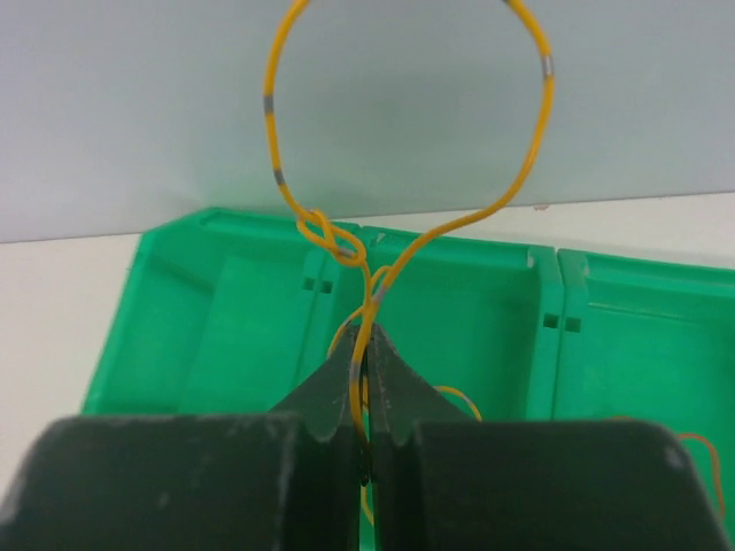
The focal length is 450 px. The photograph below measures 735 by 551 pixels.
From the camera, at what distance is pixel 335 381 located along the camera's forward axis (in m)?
0.096

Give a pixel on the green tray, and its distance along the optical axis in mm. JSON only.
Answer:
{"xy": [172, 264], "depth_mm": 286}

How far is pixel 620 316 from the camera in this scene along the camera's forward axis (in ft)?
0.859

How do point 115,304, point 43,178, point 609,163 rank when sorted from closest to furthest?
point 609,163 < point 43,178 < point 115,304

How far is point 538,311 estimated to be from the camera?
227 millimetres

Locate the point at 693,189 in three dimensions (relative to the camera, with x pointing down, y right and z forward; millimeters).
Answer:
(-59, 209, 286)

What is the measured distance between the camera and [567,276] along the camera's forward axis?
9.00 inches

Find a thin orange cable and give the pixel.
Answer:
(333, 239)

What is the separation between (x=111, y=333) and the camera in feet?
0.827

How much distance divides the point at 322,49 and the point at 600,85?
0.417ft

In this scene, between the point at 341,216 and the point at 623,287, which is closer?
the point at 623,287

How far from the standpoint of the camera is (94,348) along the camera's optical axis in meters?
0.345

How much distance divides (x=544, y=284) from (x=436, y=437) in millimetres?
211

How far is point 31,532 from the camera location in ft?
0.095

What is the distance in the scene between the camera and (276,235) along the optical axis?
282 mm

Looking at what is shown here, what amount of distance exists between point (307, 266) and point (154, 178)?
0.441 feet

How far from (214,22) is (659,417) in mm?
295

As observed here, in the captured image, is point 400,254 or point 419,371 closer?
point 400,254

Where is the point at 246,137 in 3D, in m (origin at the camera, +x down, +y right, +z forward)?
(-0.081, -0.068, 0.249)
